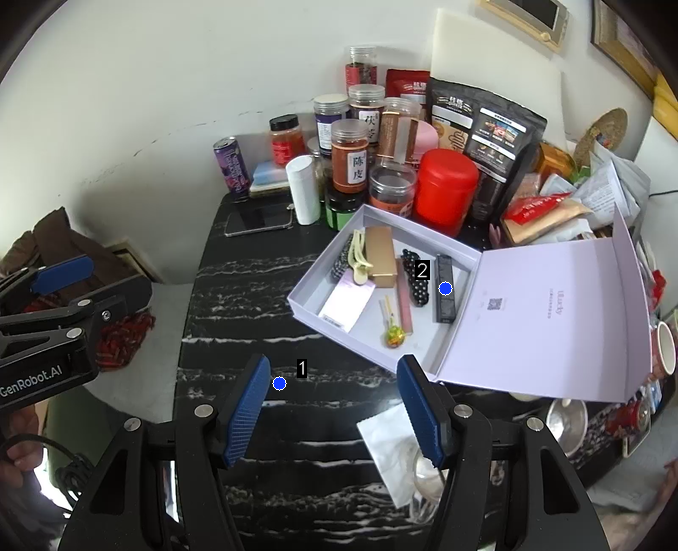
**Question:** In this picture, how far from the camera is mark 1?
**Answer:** 0.344 m

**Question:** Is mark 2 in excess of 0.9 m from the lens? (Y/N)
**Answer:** N

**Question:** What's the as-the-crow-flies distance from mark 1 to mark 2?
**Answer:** 0.285 m

